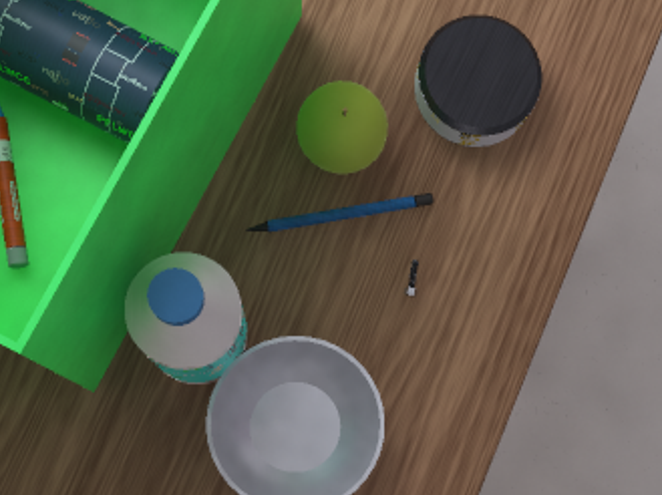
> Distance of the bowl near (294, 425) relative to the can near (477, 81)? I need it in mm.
264 mm
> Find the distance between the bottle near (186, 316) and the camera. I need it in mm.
633 mm
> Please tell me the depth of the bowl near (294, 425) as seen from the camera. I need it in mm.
779 mm
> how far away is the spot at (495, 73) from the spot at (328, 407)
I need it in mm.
253 mm
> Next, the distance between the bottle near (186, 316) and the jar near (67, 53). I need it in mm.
219 mm
